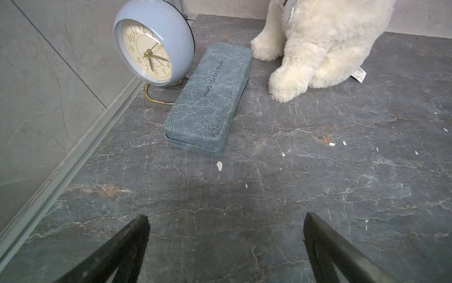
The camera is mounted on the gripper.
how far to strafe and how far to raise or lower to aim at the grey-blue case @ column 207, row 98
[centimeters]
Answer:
Left: 2.0cm and up: 4.1cm
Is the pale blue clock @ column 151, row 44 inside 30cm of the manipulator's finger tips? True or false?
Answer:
True
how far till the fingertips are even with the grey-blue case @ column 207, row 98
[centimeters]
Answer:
11.8cm
